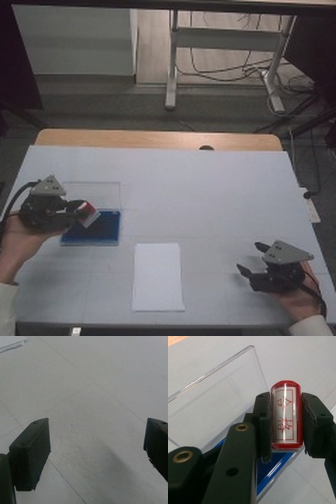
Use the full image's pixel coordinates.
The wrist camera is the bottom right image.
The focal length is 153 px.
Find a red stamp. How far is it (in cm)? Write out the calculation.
Pixel: (286, 417)
Opposite edges: (285, 381), (287, 448)
Size in the image = √((287 − 285)² + (448 − 381)²) = 67 px
Real size ≈ 4.6 cm
Distance = focal length × real size ÷ size in the image = 153 × 4.6 ÷ 67 = 10.5 cm
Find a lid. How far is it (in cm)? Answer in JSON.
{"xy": [207, 402], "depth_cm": 24.8}
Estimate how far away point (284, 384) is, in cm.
10.6
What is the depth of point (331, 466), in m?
0.079
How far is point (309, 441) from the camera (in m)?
0.091
